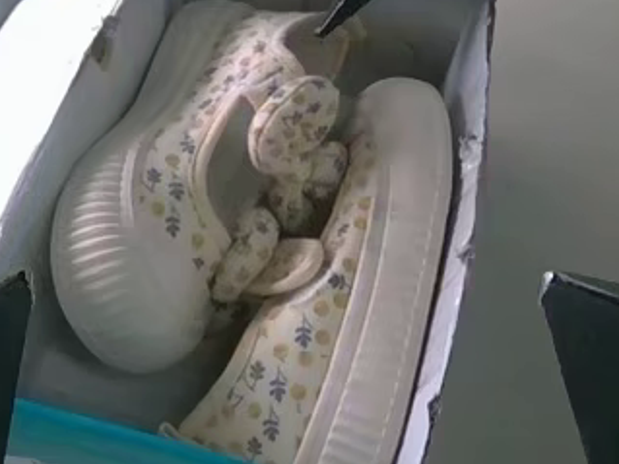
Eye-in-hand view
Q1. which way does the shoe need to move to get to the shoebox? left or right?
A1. Left.

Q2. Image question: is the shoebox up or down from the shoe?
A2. Up.

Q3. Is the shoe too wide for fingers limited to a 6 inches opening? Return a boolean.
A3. False

